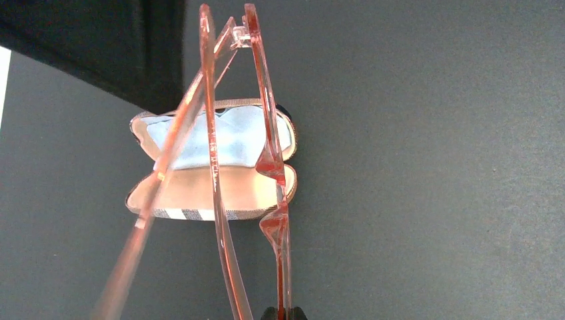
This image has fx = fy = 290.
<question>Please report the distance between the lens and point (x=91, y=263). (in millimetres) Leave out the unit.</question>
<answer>334</answer>
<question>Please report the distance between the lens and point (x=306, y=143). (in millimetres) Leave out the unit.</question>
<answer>251</answer>
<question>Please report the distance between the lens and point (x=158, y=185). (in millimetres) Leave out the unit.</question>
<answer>267</answer>
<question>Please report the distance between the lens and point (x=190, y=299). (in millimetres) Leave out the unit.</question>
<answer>280</answer>
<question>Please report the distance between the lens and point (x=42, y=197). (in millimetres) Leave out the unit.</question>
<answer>377</answer>
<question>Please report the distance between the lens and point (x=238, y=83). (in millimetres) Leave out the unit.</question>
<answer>282</answer>
